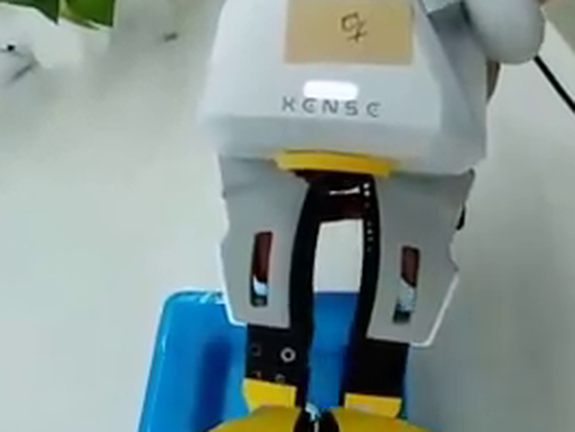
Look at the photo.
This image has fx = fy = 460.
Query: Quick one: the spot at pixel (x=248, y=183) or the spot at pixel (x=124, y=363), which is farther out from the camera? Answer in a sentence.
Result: In terms of distance to the camera, between the spot at pixel (x=124, y=363) and the spot at pixel (x=248, y=183) the larger belongs to the spot at pixel (x=124, y=363).
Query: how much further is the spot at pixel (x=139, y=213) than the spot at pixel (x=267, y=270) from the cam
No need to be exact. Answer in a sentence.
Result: From the viewpoint, the spot at pixel (x=139, y=213) is farther than the spot at pixel (x=267, y=270) by approximately 187 millimeters.
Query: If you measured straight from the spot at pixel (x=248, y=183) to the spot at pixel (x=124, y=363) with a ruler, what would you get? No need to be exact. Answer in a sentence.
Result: The spot at pixel (x=248, y=183) and the spot at pixel (x=124, y=363) are 179 millimeters apart.
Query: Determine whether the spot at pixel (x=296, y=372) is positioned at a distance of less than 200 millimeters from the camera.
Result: yep
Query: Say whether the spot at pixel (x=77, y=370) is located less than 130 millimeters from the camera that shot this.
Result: nope
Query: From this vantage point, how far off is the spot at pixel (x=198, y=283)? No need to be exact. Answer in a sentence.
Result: Looking through the camera, the spot at pixel (x=198, y=283) is about 302 millimeters away.
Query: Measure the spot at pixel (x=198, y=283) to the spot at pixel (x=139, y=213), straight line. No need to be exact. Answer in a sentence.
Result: distance from the spot at pixel (x=198, y=283) to the spot at pixel (x=139, y=213) is roughly 88 millimeters
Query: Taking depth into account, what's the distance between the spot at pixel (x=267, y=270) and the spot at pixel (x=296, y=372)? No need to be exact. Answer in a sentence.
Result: From the spot at pixel (x=267, y=270) to the spot at pixel (x=296, y=372) it is 40 millimeters.
